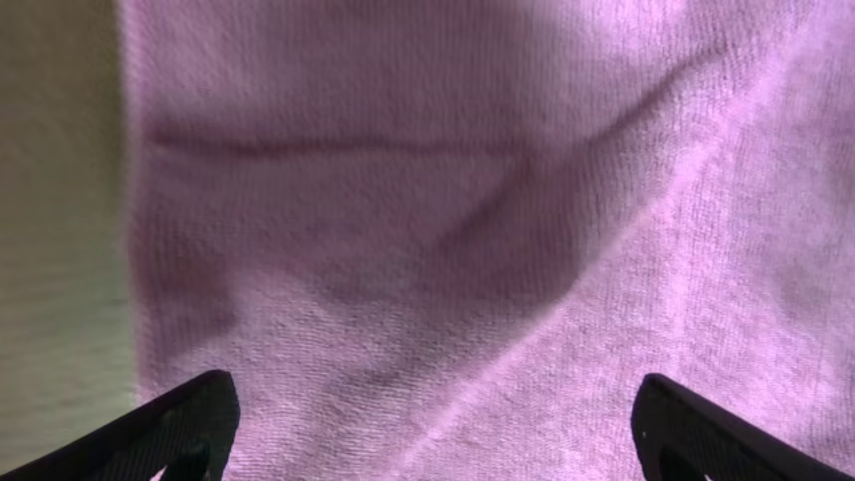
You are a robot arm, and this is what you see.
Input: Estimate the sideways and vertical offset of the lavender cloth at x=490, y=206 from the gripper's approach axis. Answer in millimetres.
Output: Right by 18 millimetres, then up by 25 millimetres
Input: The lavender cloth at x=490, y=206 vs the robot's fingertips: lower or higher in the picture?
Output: Higher
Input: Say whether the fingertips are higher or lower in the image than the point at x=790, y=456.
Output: Higher
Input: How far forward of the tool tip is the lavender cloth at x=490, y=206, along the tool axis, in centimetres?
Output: About 5.0 centimetres
